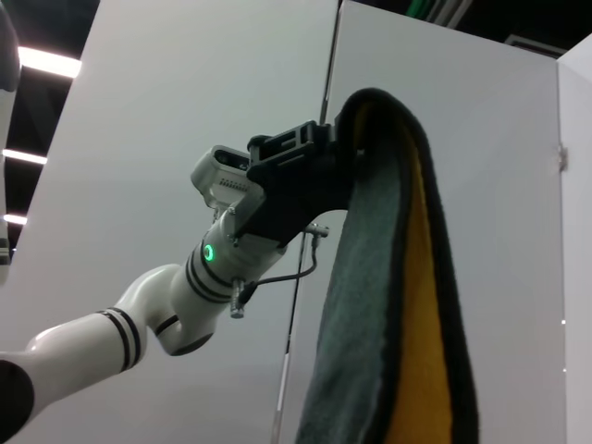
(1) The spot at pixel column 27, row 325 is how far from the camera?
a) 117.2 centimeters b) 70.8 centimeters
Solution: b
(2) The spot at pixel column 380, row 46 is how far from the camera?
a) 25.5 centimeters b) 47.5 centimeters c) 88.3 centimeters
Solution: c
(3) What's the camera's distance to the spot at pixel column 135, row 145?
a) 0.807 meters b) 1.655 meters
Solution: a
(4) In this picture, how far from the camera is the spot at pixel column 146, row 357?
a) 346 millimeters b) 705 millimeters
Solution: b
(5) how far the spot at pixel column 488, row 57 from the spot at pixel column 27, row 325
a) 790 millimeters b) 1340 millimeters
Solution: a
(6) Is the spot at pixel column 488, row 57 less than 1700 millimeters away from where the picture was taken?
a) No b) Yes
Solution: b
